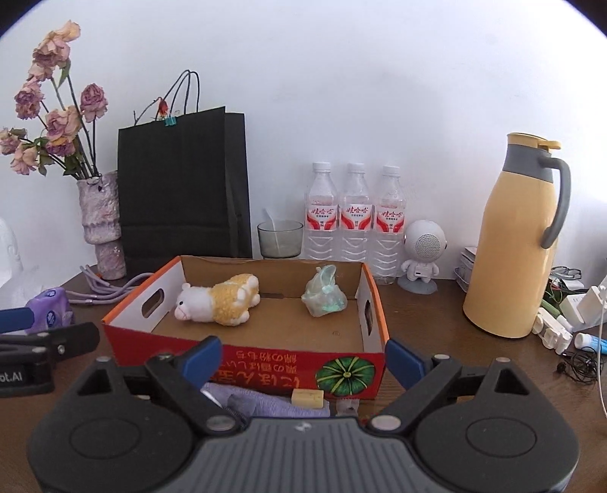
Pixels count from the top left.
Since the red cardboard box at pixel <266, 364> won't move, the white robot speaker at pixel <423, 250> must go to the left in the image to meet it.
The answer for where the white robot speaker at pixel <423, 250> is vertically in the image relative to the red cardboard box at pixel <266, 364> is up.
Along the image's vertical axis, the lilac cloth at pixel <262, 402> is displaced from the white robot speaker at pixel <423, 250> in this direction: down.
Centring the yellow jug at pixel <512, 235> horizontally in the photo means moving it to the left.
Taking the yellow jug at pixel <512, 235> as reference, the small yellow block at pixel <307, 397> appears on the left side in the photo.
In this shot, the vertical image direction of the yellow jug at pixel <512, 235> with respect to the lilac cloth at pixel <262, 402> is up.
